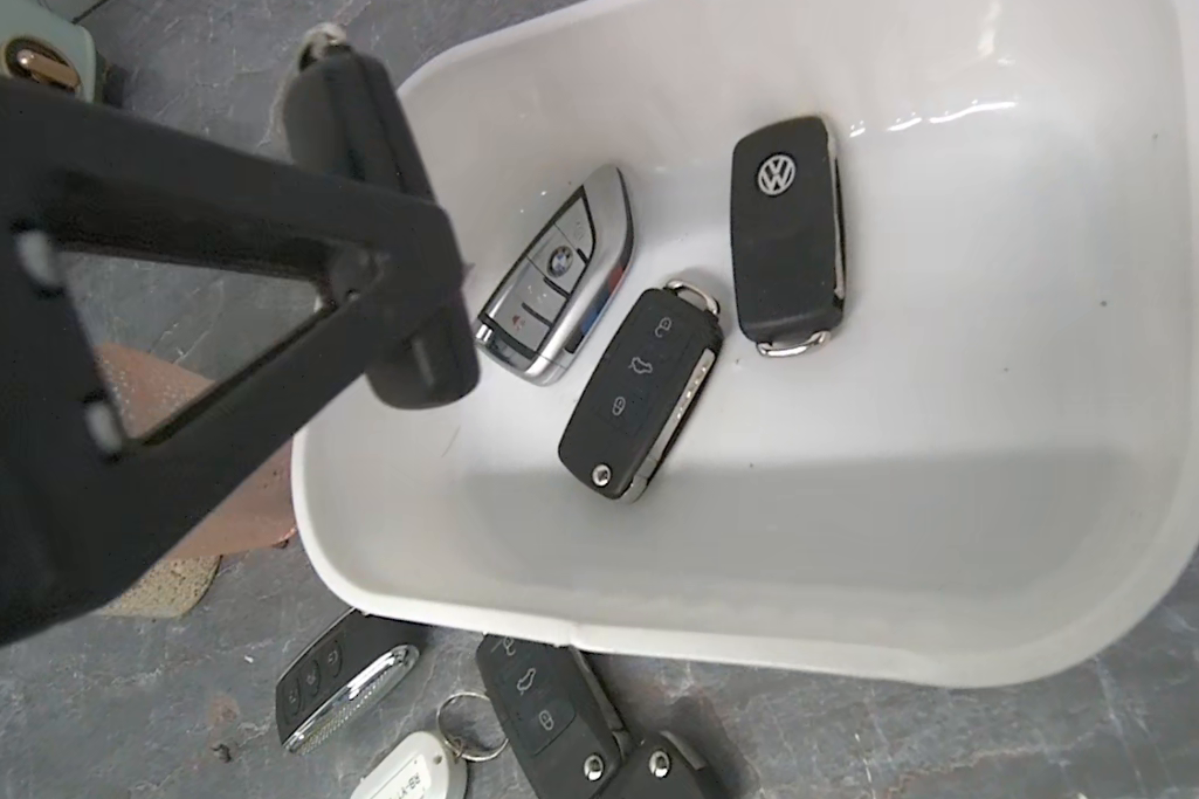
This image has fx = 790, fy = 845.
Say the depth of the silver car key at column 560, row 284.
~10.9 in.
